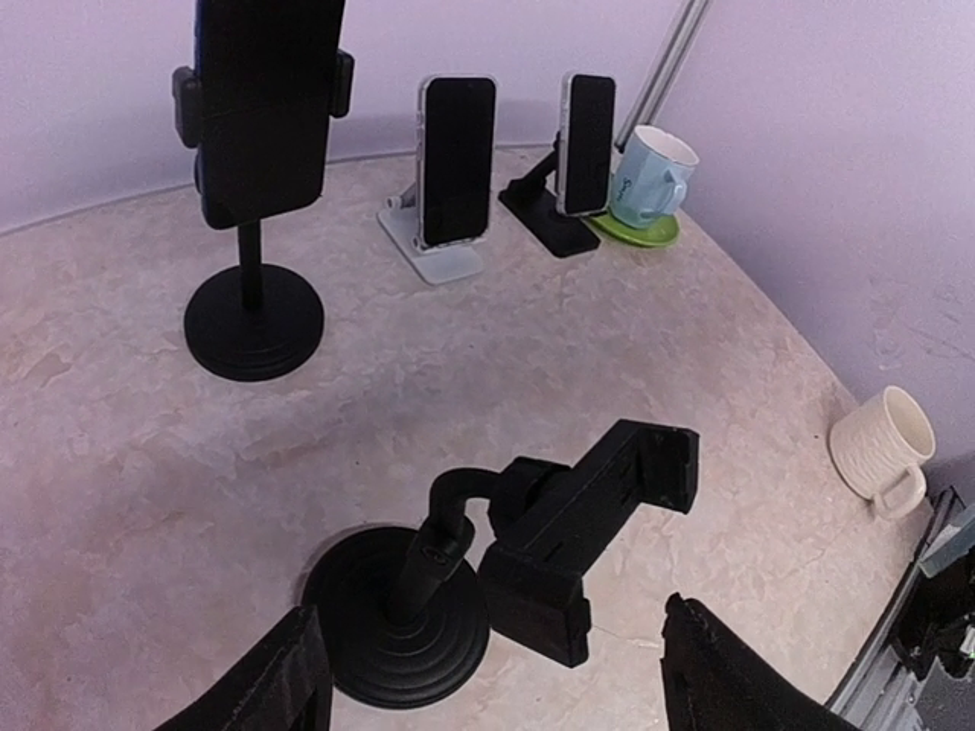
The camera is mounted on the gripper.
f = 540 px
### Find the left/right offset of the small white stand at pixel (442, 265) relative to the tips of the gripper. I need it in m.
It comes to 0.042 m left.

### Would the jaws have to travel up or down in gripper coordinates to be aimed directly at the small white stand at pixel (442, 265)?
Go down.

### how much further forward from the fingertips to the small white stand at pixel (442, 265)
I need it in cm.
About 41.8 cm, forward only.

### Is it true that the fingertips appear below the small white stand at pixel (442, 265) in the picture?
Yes.

